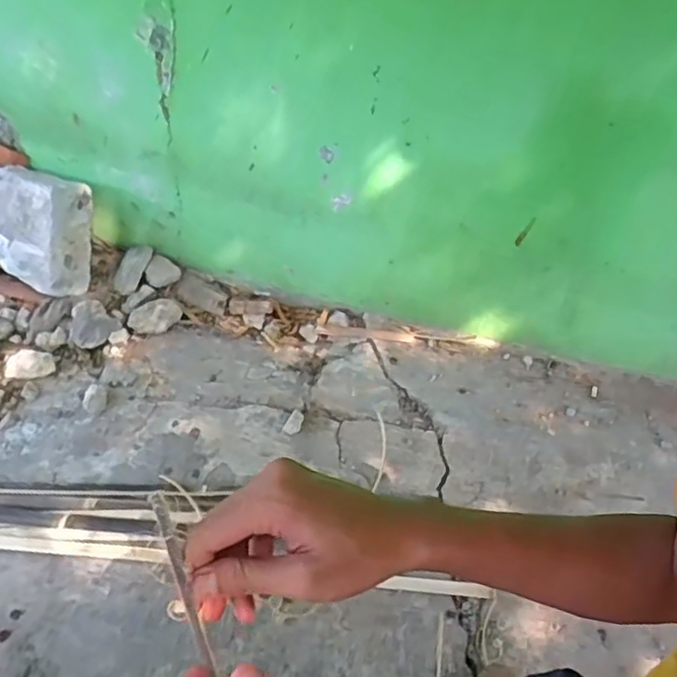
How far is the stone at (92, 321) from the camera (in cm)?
126.1
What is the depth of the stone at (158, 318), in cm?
130.7
